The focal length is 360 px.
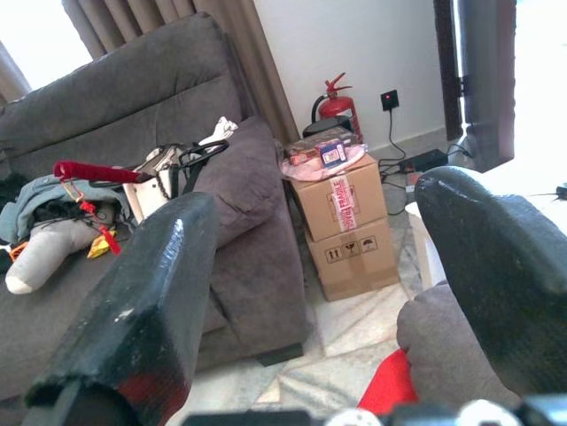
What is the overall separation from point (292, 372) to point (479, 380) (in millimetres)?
781

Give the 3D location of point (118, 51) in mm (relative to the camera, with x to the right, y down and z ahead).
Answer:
(-558, -537, 1184)

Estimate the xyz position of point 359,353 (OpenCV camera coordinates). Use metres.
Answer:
(0.203, 0.382, 0.954)

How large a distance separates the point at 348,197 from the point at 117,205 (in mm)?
659

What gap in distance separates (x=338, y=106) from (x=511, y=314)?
152.8 cm

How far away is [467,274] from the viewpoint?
8.0 cm

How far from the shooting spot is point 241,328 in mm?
902

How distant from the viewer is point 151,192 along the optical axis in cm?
89.4

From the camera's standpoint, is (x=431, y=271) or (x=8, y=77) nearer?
(x=431, y=271)

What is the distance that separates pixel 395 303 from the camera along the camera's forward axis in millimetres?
1054

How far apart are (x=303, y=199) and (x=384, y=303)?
0.408 metres

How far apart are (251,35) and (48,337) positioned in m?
1.193

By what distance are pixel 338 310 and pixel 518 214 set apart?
1.090m

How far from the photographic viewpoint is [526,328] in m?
0.063

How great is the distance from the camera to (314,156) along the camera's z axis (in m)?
1.068

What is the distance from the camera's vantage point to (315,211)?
38.88 inches

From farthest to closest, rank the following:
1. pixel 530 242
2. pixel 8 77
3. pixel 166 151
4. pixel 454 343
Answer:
pixel 8 77 → pixel 166 151 → pixel 454 343 → pixel 530 242

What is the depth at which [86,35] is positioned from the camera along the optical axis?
4.425 ft

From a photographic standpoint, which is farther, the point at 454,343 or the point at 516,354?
the point at 454,343

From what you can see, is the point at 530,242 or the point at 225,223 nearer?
the point at 530,242

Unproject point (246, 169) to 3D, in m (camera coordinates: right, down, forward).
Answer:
(-0.082, -0.091, 0.782)

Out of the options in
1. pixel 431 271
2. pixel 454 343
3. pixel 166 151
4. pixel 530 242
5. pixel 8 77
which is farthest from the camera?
pixel 8 77

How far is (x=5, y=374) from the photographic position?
89.2 centimetres
